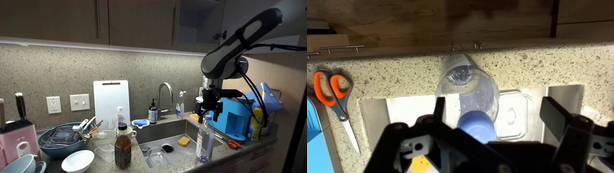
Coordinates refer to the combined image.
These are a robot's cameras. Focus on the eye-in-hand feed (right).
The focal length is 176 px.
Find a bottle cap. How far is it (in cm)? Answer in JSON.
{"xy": [477, 125], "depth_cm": 14.0}
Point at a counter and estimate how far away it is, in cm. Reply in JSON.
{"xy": [534, 66], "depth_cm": 39.2}
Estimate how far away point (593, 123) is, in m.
0.114
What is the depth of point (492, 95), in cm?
22.0
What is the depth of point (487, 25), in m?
1.210
